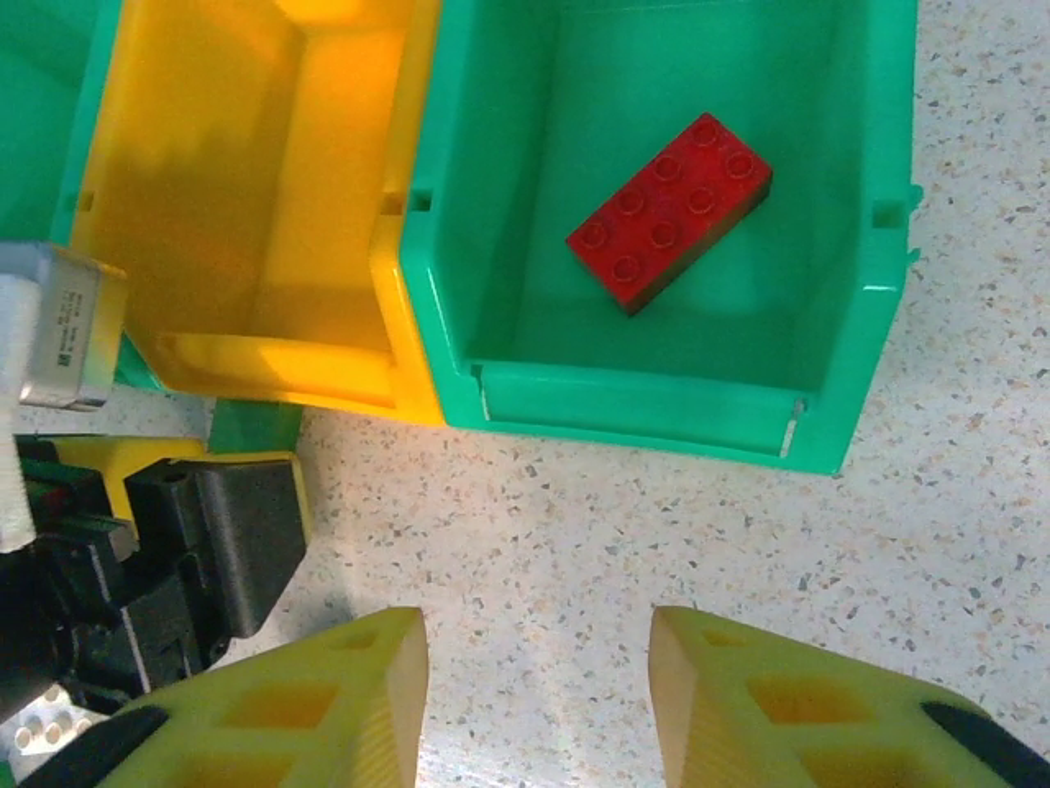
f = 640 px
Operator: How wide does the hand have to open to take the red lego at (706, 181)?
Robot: That'd be about 3.4 centimetres.
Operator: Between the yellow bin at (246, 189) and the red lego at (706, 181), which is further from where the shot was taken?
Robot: The yellow bin, I'd say.
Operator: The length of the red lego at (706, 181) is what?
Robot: Approximately 6.4 centimetres.
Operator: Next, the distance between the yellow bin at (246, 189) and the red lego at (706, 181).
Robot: It comes to 18.4 centimetres.
